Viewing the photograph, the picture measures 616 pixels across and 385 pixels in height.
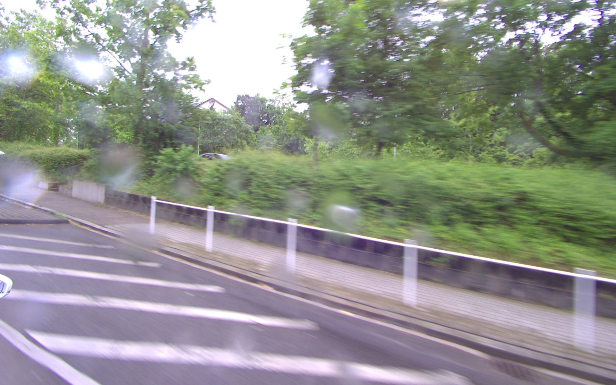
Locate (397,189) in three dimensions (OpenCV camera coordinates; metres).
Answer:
(2.05, -0.26, 7.36)

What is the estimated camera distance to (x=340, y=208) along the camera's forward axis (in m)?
7.97

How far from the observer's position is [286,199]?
867 centimetres

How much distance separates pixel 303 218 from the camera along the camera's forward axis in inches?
317

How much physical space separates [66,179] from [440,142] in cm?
1847

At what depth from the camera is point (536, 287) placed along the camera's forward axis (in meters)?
5.67

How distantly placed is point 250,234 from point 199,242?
1.39 m

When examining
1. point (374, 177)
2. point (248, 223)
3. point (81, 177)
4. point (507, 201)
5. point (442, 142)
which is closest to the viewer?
point (507, 201)

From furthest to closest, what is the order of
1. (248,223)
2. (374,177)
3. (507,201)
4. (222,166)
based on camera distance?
(222,166) > (248,223) > (374,177) > (507,201)

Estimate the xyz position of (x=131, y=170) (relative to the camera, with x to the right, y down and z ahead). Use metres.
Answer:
(-6.97, -1.14, 12.43)

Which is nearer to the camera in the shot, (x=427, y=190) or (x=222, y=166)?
(x=427, y=190)

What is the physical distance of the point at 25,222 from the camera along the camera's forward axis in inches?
308

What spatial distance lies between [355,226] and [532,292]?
138 inches

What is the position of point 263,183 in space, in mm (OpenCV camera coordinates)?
(-1293, -471, 8848)

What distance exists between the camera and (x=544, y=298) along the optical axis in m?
5.65

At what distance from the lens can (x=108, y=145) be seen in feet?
43.6

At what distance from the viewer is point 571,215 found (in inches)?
247

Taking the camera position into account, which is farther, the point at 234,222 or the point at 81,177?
the point at 81,177

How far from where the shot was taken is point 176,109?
43.2 feet

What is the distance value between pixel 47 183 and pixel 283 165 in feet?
47.3

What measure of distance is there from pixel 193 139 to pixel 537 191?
12.1 m

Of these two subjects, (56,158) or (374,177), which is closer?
(374,177)

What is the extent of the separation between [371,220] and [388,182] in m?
0.97
